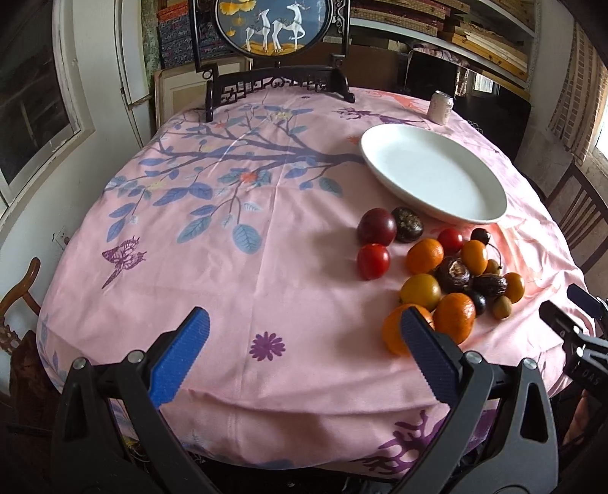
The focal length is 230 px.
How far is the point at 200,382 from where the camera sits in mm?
138

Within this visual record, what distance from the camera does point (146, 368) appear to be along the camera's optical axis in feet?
0.192

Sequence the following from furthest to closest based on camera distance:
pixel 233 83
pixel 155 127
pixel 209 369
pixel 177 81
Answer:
1. pixel 155 127
2. pixel 177 81
3. pixel 233 83
4. pixel 209 369

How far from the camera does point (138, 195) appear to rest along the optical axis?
11.08 inches

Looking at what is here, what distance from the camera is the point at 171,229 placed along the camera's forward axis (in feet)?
0.792

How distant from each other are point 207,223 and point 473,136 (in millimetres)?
682

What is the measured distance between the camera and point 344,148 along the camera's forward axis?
0.356 metres

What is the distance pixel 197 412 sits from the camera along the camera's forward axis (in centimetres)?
12.3

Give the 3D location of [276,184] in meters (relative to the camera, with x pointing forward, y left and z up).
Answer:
(0.292, 0.035, 0.072)

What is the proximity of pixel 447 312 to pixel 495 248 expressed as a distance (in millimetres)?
175

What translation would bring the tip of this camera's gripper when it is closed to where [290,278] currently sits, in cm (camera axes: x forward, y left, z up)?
(7.8, 1.2, 0.1)

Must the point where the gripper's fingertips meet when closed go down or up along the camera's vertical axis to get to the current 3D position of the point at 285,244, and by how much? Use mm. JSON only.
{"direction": "up", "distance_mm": 32}

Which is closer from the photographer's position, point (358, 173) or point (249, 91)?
point (358, 173)

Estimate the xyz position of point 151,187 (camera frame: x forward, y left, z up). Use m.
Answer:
(0.295, 0.233, 0.082)

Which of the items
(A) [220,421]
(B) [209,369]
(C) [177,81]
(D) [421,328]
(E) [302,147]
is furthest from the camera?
(C) [177,81]

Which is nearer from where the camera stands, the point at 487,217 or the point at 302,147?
the point at 487,217

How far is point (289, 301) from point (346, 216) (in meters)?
0.121

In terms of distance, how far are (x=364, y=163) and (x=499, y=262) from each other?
9.52 inches

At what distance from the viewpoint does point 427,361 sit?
77 millimetres

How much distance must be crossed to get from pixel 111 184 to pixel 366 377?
17.81 inches

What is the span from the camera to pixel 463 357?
62 millimetres

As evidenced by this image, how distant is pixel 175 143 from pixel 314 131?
276 millimetres

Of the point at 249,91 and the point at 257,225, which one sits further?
the point at 249,91

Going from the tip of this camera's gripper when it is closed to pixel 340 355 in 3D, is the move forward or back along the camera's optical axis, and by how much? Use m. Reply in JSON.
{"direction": "forward", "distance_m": 0.032}

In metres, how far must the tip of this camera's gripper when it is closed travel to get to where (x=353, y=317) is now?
0.075

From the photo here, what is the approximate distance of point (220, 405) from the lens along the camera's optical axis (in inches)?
5.03

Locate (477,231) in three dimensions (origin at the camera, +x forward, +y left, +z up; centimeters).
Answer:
(22.5, -20.9, 1.2)
